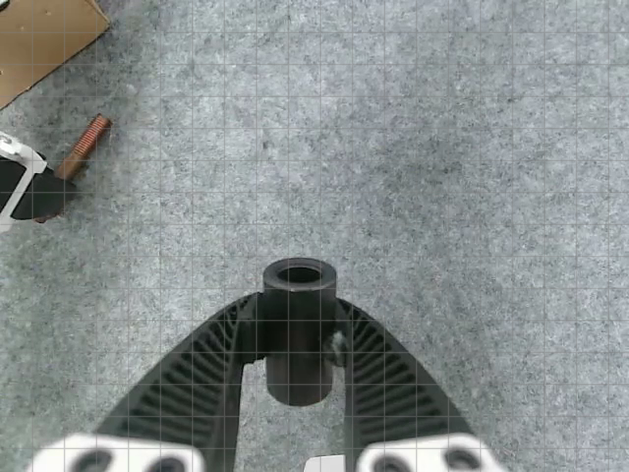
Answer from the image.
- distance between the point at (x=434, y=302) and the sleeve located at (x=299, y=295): 15 cm.
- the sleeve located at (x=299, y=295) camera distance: 12 cm.
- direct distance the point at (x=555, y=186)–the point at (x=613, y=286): 6 cm.
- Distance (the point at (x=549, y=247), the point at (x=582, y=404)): 8 cm.
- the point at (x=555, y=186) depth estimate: 25 cm.
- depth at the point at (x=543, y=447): 23 cm.
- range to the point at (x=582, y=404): 24 cm.
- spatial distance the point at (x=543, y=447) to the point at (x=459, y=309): 8 cm.
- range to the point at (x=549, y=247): 25 cm.
